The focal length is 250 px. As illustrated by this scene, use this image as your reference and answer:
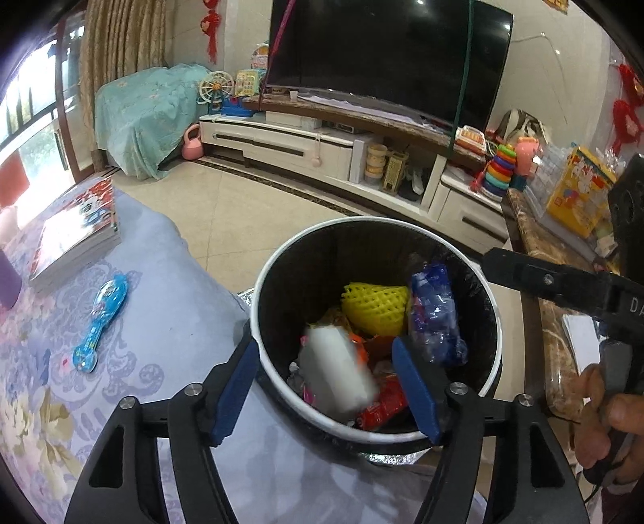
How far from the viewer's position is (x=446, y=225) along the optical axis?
98.5 centimetres

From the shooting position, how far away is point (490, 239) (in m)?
0.877

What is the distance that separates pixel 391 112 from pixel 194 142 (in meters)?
1.266

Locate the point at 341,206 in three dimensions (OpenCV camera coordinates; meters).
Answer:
(0.073, -0.328, 1.134)

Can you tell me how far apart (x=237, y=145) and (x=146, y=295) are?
1.383 meters

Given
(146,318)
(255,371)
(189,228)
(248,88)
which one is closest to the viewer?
(255,371)

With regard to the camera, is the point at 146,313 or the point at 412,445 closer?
the point at 412,445

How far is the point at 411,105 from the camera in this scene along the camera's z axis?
877mm

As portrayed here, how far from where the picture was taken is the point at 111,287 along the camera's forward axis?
0.563 ft

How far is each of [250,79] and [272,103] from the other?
14.82 inches

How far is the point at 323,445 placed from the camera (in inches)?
5.16

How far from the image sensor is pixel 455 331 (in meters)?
0.169

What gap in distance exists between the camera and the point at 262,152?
1.206 meters

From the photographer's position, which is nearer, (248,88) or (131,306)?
(131,306)

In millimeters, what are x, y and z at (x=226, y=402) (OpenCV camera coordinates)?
(-34, 42, 73)

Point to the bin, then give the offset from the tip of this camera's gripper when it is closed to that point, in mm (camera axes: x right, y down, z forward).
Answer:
[493, 323], offset (134, 2, 34)

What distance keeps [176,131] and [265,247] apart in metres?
1.139

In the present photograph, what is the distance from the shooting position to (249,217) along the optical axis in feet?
3.450
